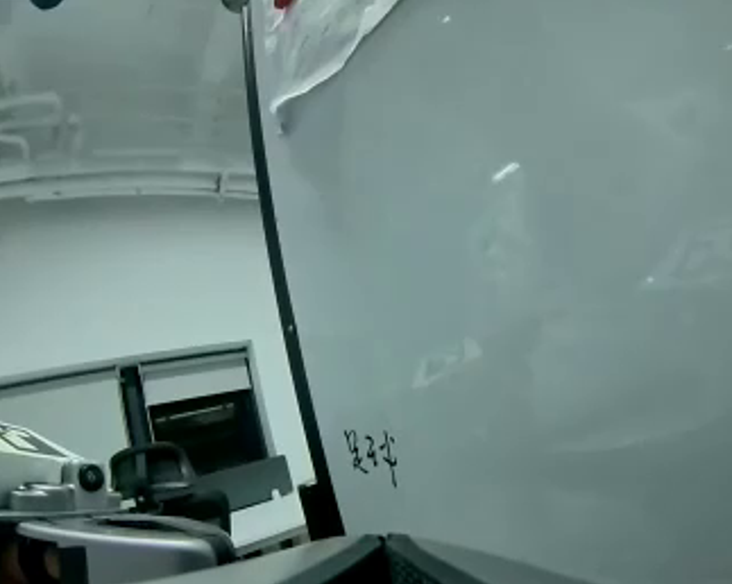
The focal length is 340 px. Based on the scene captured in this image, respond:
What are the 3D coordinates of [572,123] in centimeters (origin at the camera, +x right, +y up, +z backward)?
(6.0, 5.3, -9.2)

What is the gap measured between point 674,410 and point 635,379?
0.53 inches

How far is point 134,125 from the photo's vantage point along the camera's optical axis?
2311mm

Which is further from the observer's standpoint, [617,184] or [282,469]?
[282,469]

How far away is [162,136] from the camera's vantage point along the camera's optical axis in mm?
2479

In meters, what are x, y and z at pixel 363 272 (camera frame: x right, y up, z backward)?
(-0.001, 0.010, -0.177)

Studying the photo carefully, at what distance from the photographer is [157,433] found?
185.9 cm

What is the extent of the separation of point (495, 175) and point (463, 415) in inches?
3.51

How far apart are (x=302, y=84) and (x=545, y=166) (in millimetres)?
195

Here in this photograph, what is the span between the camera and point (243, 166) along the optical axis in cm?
223.5

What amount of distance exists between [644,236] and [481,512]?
11.4 centimetres

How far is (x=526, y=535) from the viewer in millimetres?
96

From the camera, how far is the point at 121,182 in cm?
191.5

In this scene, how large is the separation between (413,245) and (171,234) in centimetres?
256.2

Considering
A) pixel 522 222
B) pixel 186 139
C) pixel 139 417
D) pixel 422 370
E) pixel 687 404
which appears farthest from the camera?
pixel 186 139

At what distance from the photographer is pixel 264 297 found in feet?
7.988

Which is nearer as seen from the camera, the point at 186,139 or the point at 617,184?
the point at 617,184

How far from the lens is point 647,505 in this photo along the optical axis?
0.065m

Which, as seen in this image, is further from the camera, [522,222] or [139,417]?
[139,417]

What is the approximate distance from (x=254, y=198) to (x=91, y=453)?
6.494 ft

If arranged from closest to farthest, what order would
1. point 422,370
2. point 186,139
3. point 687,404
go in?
point 687,404, point 422,370, point 186,139

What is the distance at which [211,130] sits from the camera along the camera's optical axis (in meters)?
2.623

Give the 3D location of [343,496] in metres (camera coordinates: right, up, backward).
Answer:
(-0.017, -0.135, -0.201)
